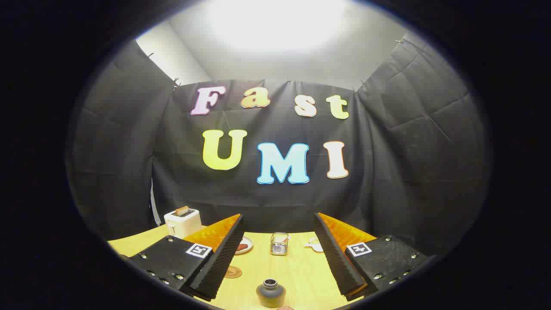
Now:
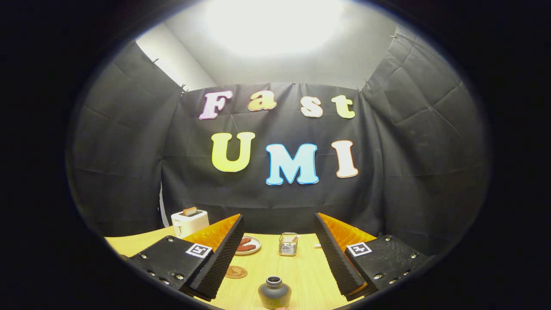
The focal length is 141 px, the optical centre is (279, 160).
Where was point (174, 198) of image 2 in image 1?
[165, 195]
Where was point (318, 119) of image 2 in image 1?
[312, 119]
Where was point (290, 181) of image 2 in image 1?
[281, 180]
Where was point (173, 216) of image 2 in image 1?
[166, 216]
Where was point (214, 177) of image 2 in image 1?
[205, 174]
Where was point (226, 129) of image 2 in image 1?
[217, 126]
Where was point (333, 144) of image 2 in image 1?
[325, 145]
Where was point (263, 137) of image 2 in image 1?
[255, 135]
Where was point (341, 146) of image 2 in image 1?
[333, 147]
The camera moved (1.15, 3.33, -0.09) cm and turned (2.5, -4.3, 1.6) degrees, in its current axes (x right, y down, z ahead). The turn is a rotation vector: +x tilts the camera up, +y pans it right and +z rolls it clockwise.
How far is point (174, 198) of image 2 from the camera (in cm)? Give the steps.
Match in image 1: (165, 195)
Lens distortion: too large to triangulate
Depth by eye ≈ 85.9 cm
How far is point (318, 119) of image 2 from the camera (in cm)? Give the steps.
Match in image 1: (312, 119)
Lens distortion: too large to triangulate
Depth by eye ≈ 91.8 cm
